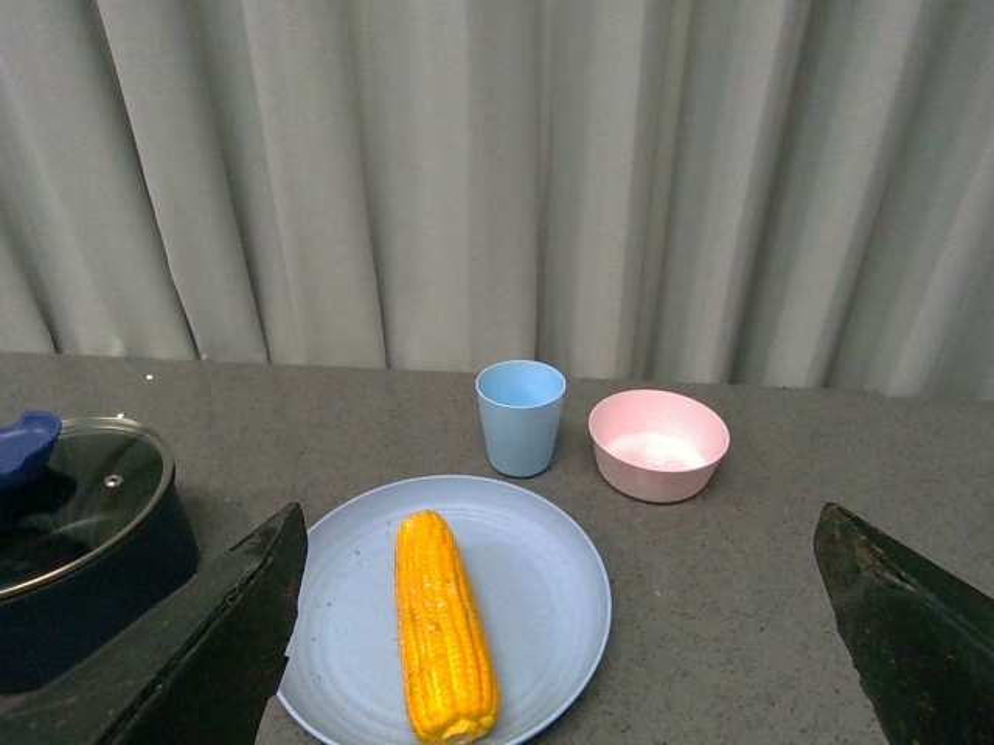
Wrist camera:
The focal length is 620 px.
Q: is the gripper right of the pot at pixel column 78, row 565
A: Yes
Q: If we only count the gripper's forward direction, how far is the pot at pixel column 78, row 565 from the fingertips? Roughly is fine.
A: 18 centimetres more.
